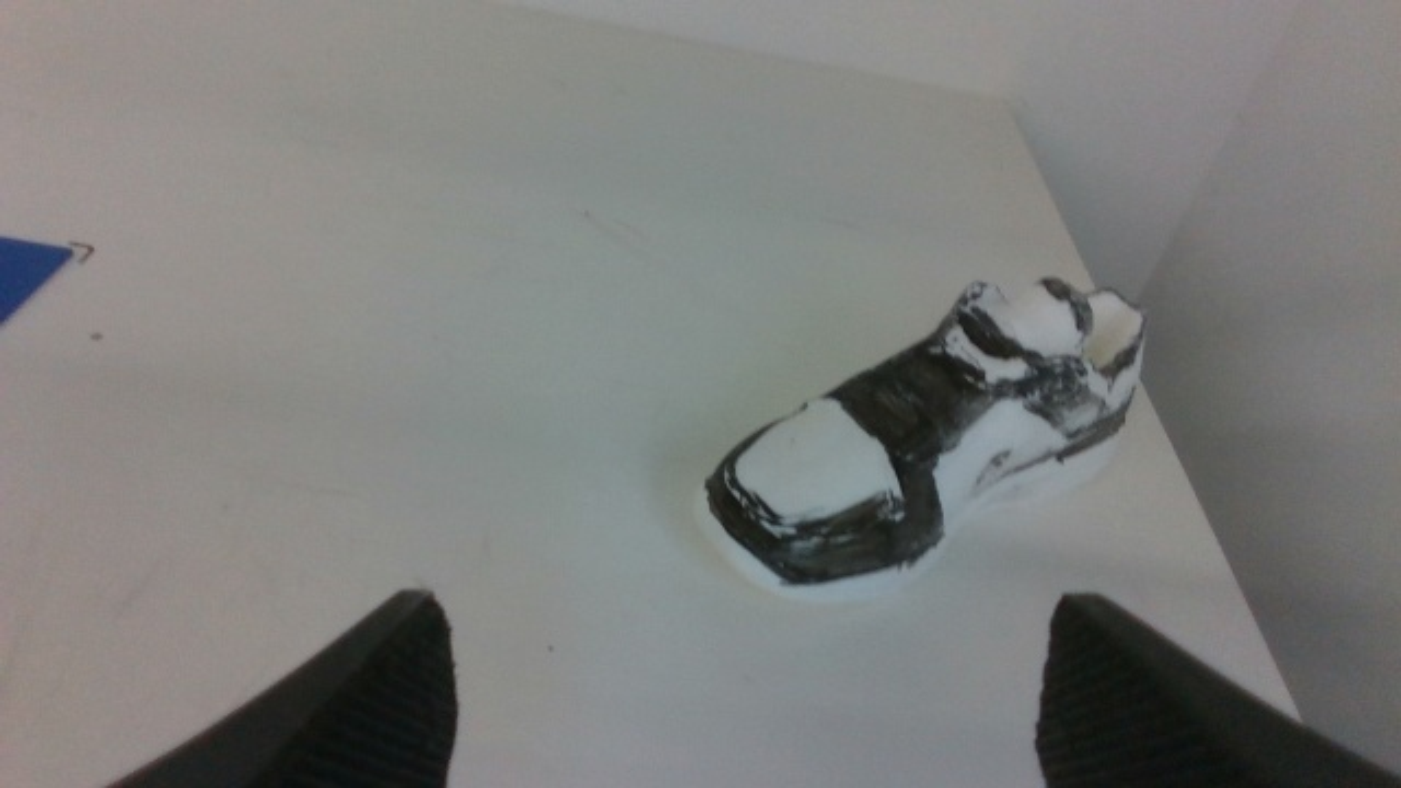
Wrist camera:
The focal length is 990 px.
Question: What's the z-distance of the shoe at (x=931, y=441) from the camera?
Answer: Along the camera's viewing axis, the shoe at (x=931, y=441) is 27.9 cm out.

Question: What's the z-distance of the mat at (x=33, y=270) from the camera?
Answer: Along the camera's viewing axis, the mat at (x=33, y=270) is 34.4 cm out.

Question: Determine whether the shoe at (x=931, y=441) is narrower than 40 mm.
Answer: Nope

